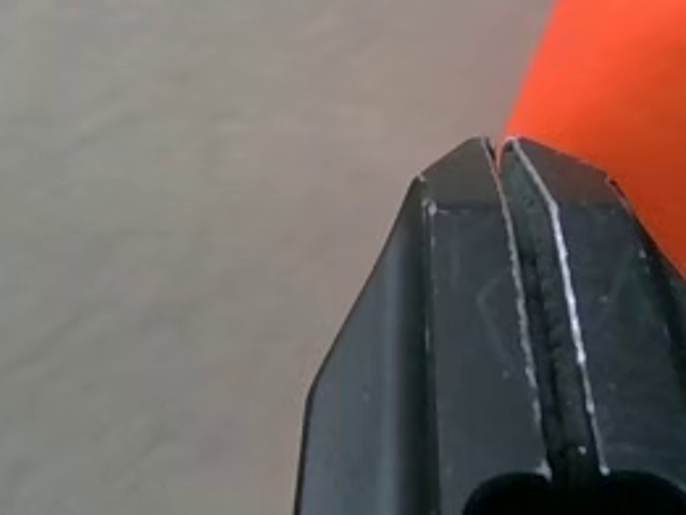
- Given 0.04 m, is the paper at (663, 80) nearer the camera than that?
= No
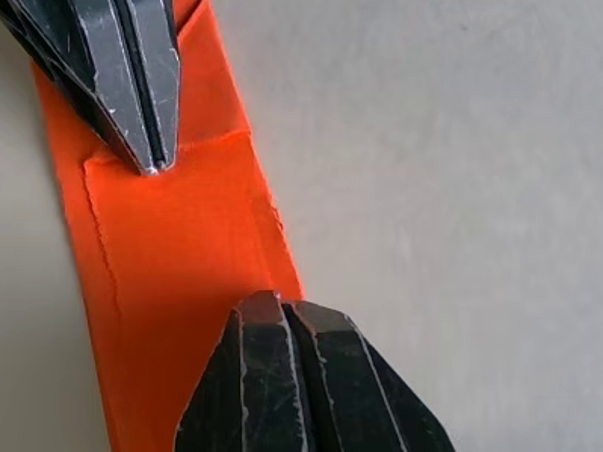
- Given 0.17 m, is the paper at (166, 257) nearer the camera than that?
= Yes
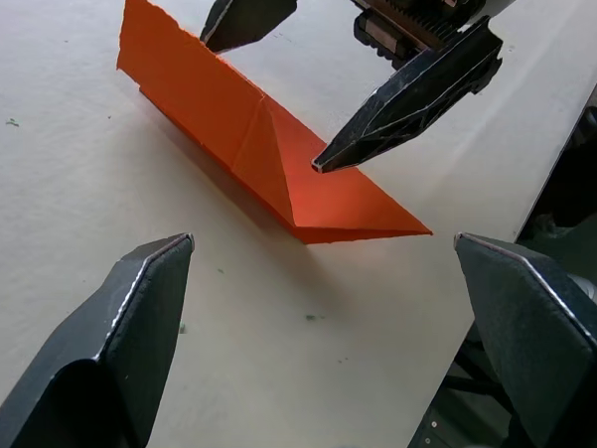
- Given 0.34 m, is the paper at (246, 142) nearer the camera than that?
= Yes
